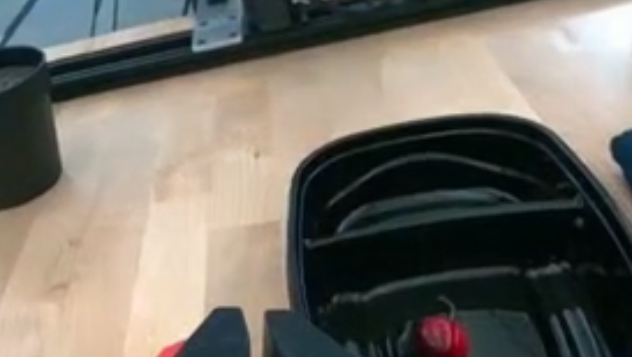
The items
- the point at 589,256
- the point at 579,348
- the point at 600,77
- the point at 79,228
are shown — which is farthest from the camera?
the point at 600,77

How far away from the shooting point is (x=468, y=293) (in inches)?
16.09

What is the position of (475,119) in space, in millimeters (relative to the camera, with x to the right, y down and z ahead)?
(92, -34, 471)

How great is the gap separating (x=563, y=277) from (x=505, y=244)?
3.2 centimetres

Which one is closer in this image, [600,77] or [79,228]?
[79,228]

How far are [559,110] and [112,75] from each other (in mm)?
416

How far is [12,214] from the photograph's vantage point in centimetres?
56.6

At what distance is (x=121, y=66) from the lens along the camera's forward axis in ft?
2.460

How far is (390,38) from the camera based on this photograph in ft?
2.383

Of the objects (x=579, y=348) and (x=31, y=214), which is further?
(x=31, y=214)

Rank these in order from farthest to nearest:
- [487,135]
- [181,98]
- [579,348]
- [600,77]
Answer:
[181,98] → [600,77] → [487,135] → [579,348]

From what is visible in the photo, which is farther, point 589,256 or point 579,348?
point 589,256

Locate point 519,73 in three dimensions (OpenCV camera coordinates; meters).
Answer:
(0.155, -0.081, 0.622)

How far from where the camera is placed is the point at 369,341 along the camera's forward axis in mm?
391

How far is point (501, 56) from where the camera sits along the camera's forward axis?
25.67 inches

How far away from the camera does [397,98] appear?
62.3 centimetres

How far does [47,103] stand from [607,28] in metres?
0.459

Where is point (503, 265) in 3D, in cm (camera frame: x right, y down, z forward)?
(9.7, 4.6, 41.5)

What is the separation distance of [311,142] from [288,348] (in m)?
0.494

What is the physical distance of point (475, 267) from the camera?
1.364 ft

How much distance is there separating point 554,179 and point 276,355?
1.180ft

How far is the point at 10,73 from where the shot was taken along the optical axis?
1.944 feet

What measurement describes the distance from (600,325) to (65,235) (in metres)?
0.351
